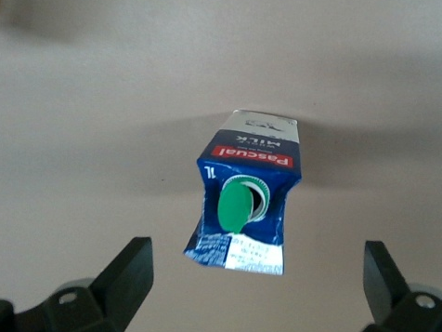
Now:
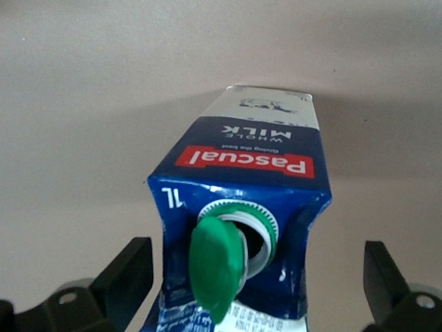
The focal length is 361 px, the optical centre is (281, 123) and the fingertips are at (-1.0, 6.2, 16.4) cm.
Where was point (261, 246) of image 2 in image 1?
[260, 202]
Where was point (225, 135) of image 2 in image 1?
[238, 141]
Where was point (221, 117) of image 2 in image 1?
[234, 130]
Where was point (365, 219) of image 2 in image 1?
[331, 219]
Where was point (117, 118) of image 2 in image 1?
[148, 129]
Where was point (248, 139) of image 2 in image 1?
[253, 144]
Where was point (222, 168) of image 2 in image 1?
[238, 158]
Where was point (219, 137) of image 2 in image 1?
[235, 142]
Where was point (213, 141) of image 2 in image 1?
[231, 144]
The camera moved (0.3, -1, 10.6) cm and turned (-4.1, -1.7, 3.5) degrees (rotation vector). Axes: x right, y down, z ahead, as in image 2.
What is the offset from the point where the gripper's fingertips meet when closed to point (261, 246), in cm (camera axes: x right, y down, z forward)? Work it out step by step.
In image 1: (260, 202)
Lens distortion: small
With the camera's turn undone = (260, 202) rotated by (4.1, 1.7, -3.5) degrees = (275, 176)
Disparity in y = 176 - 246 = -70 px
Pixels from centre = 176 - 123 = 53 px
Depth = (focal length · move down - pixels from centre · move ahead) / disparity = (361 · (-1) - 53 · 10.6) / (-70) = (-361 - 561.8) / (-70) = -922.8 / (-70) = 13.2 cm
Right of the camera = (x - centre x) · depth / focal length = (261 - 281) · 13.2 / 361 = -0.7 cm
Down from the camera = (y - centre y) · depth / focal length = (246 - 123) · 13.2 / 361 = 4.5 cm
Offset = (right, down, depth) - fingertips = (-0.7, 4.5, 13.2) - (-1.0, 6.2, 16.4) = (0.3, -1.7, -3.2) cm
Between the fingers? no
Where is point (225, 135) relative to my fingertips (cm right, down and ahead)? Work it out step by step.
In image 1: (238, 141)
Lens distortion: small
With the camera's turn undone = (238, 141) rotated by (4.1, 1.7, -3.5) degrees = (249, 117)
Disparity in x = 249 - 225 = 24 px
Pixels from centre = 249 - 281 = -32 px
Depth = (focal length · move right - pixels from centre · move ahead) / disparity = (361 · 0.3 - (-32) · 10.6) / 24 = (108.3 - (-339.2)) / 24 = 447.5 / 24 = 18.6 cm
Right of the camera = (x - centre x) · depth / focal length = (225 - 281) · 18.6 / 361 = -2.9 cm
Down from the camera = (y - centre y) · depth / focal length = (135 - 123) · 18.6 / 361 = 0.6 cm
Offset = (right, down, depth) - fingertips = (-2.9, 0.6, 18.6) - (-1.0, 6.2, 16.4) = (-1.9, -5.6, 2.2) cm
Between the fingers? no
